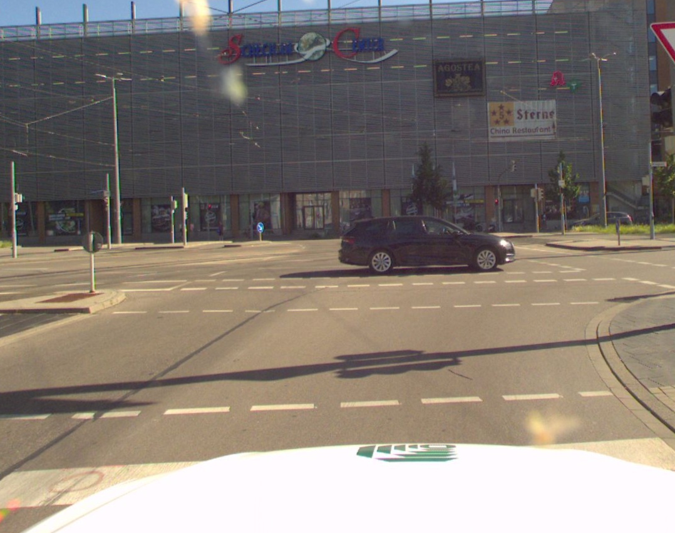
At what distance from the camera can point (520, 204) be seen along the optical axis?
6284 cm

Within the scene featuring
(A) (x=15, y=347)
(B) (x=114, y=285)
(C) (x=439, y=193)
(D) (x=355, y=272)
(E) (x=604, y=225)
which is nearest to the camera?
(A) (x=15, y=347)

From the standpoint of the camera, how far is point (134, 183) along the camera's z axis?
66.3m

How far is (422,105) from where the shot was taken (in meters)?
60.9

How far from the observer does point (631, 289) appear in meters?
11.5

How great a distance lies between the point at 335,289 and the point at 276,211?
53.2 metres

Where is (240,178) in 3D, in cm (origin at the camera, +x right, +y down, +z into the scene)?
(-992, -924, 6455)

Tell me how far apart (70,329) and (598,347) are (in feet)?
22.9

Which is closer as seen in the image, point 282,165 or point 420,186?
point 420,186

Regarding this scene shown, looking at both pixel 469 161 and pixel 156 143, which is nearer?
pixel 469 161

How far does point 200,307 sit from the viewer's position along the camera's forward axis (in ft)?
34.9

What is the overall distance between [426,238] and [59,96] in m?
63.0

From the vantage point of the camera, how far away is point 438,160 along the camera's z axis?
61090 mm

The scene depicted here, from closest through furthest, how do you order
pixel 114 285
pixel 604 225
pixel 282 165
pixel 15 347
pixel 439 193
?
pixel 15 347, pixel 114 285, pixel 604 225, pixel 439 193, pixel 282 165

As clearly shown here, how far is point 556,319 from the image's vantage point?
8.62 meters

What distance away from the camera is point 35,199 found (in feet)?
223

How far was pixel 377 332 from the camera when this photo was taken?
8.14m

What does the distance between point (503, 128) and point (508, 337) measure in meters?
56.3

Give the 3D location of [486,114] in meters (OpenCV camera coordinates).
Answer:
(15.47, -15.33, 59.98)

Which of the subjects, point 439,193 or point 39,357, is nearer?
point 39,357

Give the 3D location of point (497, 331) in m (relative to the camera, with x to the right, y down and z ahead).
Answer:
(2.13, 0.83, 7.87)

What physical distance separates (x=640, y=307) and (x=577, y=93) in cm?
5578

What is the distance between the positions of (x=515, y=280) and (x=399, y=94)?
168ft
